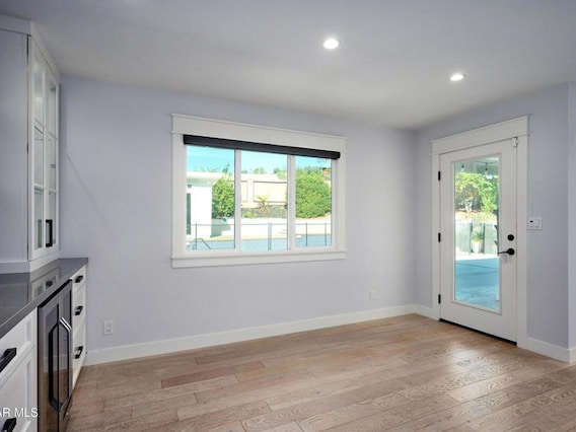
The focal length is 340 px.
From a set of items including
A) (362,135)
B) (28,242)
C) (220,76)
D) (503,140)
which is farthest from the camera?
(362,135)

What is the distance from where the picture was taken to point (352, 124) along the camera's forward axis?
166 inches

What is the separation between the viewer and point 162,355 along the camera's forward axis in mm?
3159

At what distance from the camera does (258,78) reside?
298 cm

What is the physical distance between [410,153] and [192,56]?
3156 mm

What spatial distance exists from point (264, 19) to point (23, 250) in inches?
81.8

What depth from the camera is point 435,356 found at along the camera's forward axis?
3138 millimetres

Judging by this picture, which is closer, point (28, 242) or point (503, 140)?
point (28, 242)

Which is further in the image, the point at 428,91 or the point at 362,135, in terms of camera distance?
the point at 362,135

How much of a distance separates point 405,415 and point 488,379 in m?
0.94

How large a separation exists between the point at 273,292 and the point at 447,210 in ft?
7.65

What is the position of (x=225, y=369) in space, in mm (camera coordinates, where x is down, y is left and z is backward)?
(1292, 523, -2872)

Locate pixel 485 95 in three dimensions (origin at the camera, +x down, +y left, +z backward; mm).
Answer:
(-1189, -1952, -3355)

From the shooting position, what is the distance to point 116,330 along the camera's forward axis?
120 inches

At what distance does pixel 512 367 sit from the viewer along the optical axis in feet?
9.50

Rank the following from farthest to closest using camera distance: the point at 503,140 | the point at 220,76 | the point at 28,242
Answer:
the point at 503,140, the point at 220,76, the point at 28,242

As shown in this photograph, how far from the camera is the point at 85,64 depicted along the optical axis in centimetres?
273

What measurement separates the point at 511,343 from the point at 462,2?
319 cm

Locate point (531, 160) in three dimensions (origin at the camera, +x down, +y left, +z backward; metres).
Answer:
(-0.53, -2.35, -3.26)

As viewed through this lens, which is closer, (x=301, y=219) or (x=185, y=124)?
(x=185, y=124)

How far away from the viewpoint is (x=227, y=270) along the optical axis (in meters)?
3.51

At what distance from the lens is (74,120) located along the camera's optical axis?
296cm

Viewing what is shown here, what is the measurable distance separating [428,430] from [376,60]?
2565 millimetres
